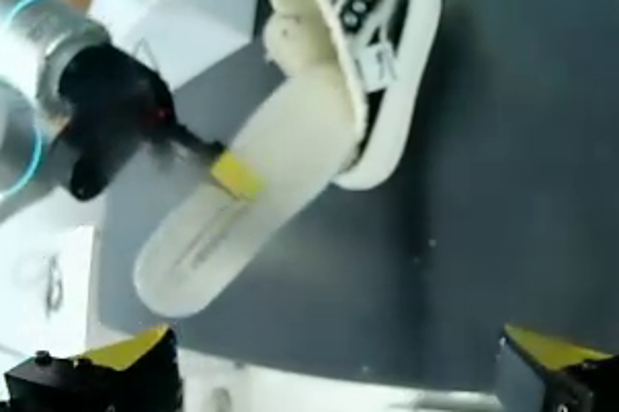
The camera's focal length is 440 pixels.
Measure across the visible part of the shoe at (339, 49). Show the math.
Actual span ≈ 14.0 cm
Edges: (266, 29), (424, 73)
Apparent span = √((424 − 266)² + (73 − 29)²) = 164 px
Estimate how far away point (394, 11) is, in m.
0.340
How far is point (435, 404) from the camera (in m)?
0.951
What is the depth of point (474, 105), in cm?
33.2
